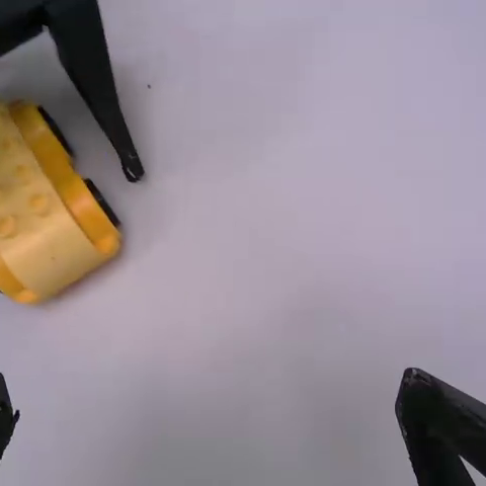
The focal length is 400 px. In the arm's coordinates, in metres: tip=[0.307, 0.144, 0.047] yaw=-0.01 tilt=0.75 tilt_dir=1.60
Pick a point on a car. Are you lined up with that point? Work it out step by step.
Car: pixel (29, 203)
Going straight down, the gripper lands at: (213, 383)
Error right in the picture ≈ -0.073 m
Error up in the picture ≈ 0.071 m
Picture right, in the arm's axes = (cos(yaw), sin(yaw)) = (cos(-0.01), sin(-0.01)) = (1.000, -0.010)
Picture up, in the arm's axes = (-sin(yaw), cos(yaw)) = (0.010, 1.000)
Move = error right · picture right + error up · picture up = -0.073 · (1.000, -0.010) + 0.071 · (0.010, 1.000) = (-0.072, 0.072) m
New position = tip + move = (0.307, 0.144) + (-0.072, 0.072) = (0.235, 0.216) m
Distance to move = √((-0.072)² + 0.072²) = 0.102 m
Lined up (within 0.02 m)? 0.102 ≥ 0.02, so no
